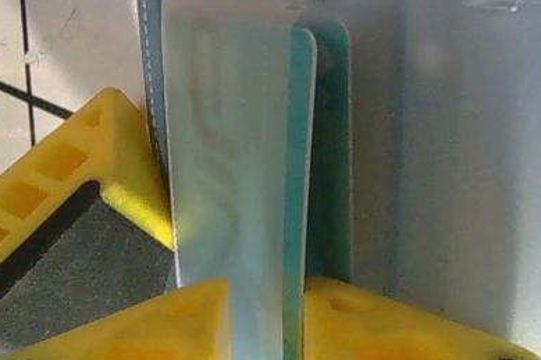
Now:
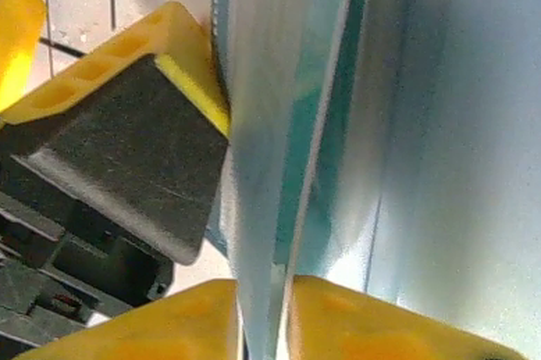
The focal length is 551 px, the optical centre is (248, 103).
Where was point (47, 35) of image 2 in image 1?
out of view
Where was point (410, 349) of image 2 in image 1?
on the gripper
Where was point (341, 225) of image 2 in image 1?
hidden
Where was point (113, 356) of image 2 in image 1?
on the gripper
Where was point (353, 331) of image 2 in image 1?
on the gripper
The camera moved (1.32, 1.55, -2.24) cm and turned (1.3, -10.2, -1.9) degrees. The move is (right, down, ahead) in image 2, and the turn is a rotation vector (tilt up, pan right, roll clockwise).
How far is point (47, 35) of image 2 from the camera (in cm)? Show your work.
Match in image 1: out of view, so can't triangulate
Estimated depth ≈ 31.4 cm
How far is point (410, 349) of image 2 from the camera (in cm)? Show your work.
Match in image 1: it moves with the camera, so can't triangulate
Estimated depth ≈ 6.8 cm
